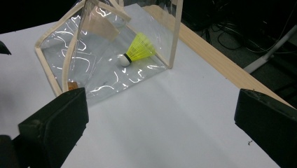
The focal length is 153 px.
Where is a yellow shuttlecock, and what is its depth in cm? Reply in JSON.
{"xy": [138, 49], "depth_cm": 36.6}
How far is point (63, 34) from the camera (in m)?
0.35
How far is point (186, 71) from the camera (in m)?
0.37
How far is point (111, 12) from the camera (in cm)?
28.7
